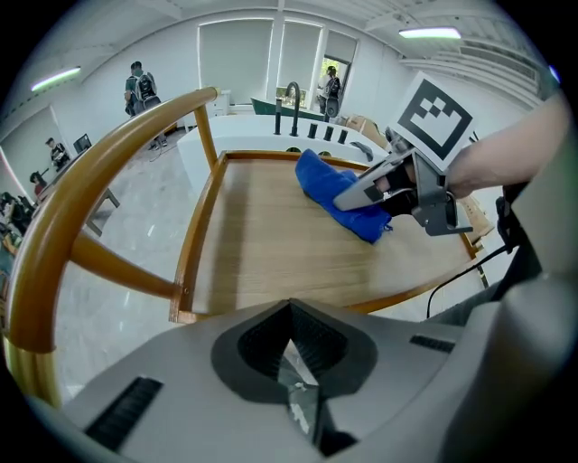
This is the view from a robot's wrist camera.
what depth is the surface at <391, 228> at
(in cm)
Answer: Its depth is about 20.6 cm.
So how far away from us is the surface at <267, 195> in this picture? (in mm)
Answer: It's 209 mm away.
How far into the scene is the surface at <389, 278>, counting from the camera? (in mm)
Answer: I'd say 157 mm.
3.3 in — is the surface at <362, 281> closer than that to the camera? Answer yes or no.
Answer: No.
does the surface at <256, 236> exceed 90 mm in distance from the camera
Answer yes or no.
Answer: Yes.
